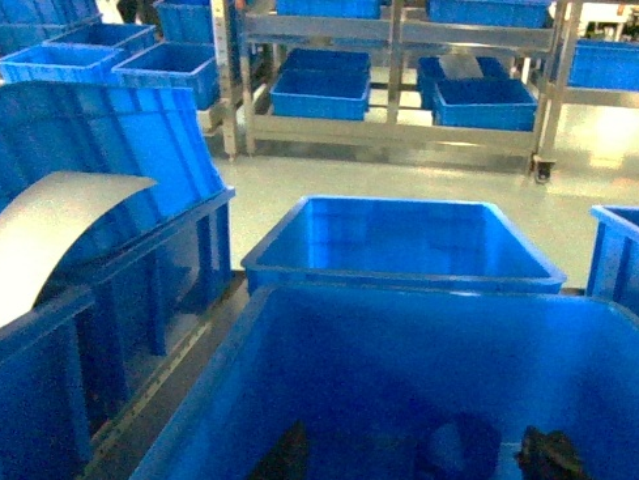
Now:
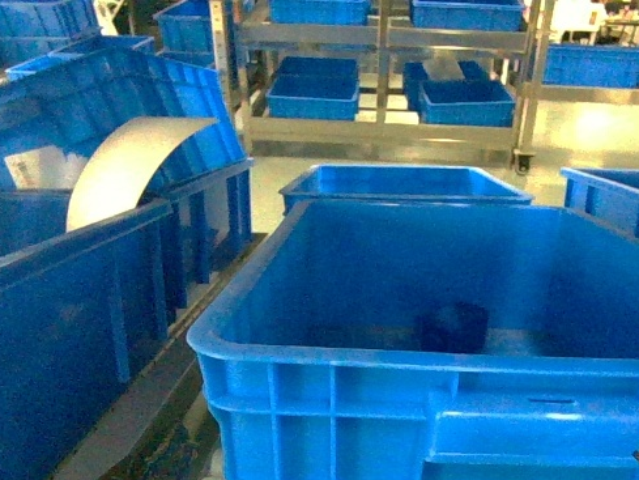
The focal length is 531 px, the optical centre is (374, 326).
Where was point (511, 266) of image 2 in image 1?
[532, 369]
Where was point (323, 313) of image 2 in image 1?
[292, 417]
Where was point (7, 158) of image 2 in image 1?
out of view
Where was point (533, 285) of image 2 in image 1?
[559, 393]
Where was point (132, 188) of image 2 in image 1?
[30, 281]
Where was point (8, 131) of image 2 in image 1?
out of view
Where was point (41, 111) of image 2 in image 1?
out of view
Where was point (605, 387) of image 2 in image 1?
out of view
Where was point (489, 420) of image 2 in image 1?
out of view
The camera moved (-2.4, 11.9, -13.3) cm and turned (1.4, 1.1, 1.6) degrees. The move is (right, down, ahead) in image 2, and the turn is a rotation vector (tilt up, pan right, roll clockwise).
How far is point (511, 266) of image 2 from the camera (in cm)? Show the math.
Match in image 1: (532, 369)
Lens distortion: small
Without the rotation = (532, 369) rotated by (-1.4, -1.1, -1.6) degrees = (523, 378)
Disparity in y = 378 - 266 = 112 px
Pixels from centre = 378 - 326 = 52 px
Depth = (focal length · move down - pixels from centre · move ahead) / disparity = (531 · 11.9 - 52 · (-13.3)) / 112 = (6318.9 - (-691.6)) / 112 = 7010.5 / 112 = 62.6 cm
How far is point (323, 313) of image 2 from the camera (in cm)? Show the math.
Match in image 1: (292, 417)
Lens distortion: small
Without the rotation = (292, 417) rotated by (-1.4, -1.1, -1.6) degrees = (284, 433)
Disparity in y = 433 - 313 = 120 px
Pixels from centre = 433 - 326 = 107 px
Depth = (focal length · move down - pixels from centre · move ahead) / disparity = (531 · 11.9 - 107 · (-13.3)) / 120 = (6318.9 - (-1423.1)) / 120 = 7742 / 120 = 64.5 cm
